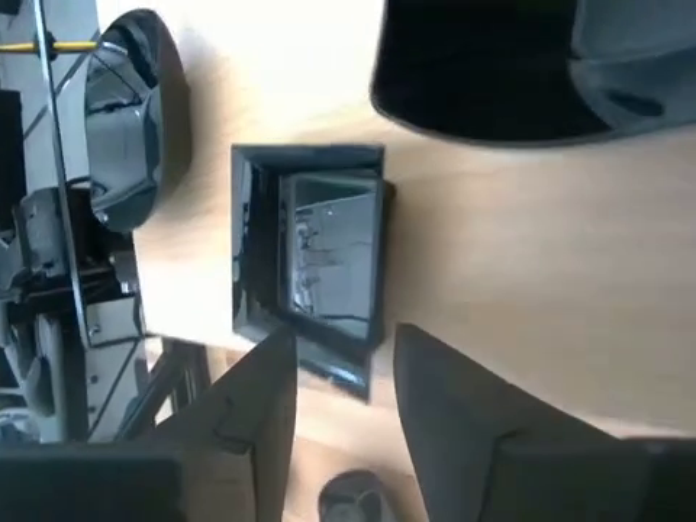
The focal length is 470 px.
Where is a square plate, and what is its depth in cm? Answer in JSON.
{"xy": [311, 261], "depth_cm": 14.1}
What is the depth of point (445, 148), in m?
0.106
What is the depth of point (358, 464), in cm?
36.1
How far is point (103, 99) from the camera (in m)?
0.189
